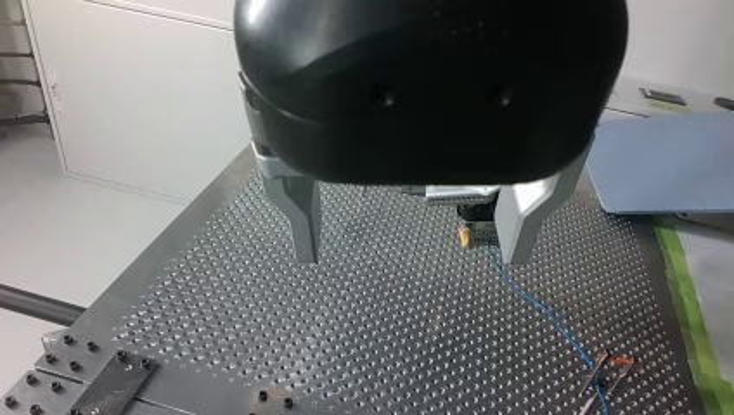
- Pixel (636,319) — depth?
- approx. 79.5 cm
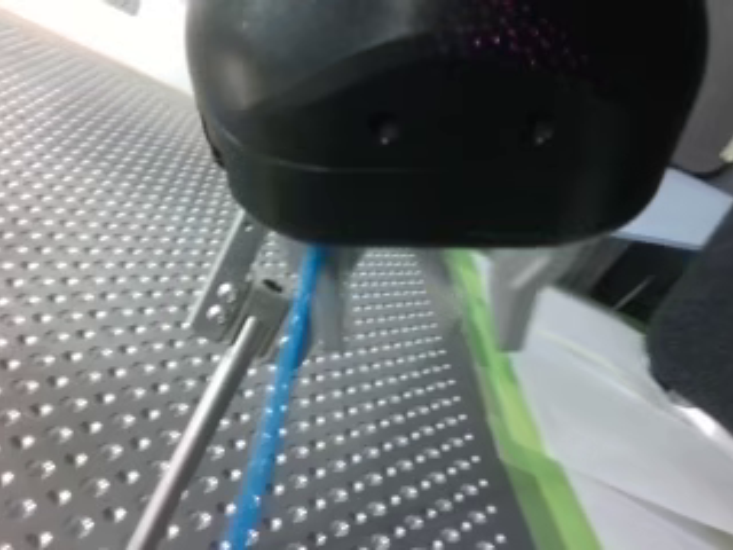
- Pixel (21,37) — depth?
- approx. 66.9 cm
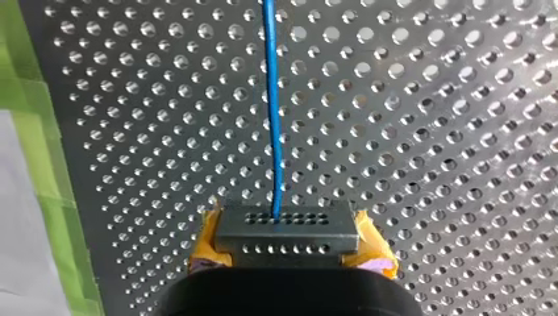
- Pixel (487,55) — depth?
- approx. 22.8 cm
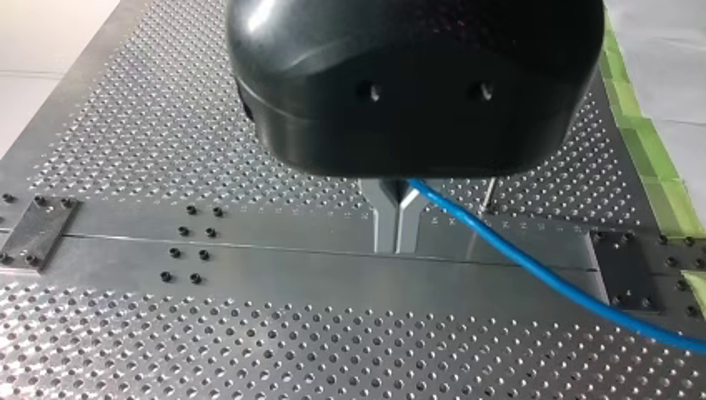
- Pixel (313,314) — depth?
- approx. 49.4 cm
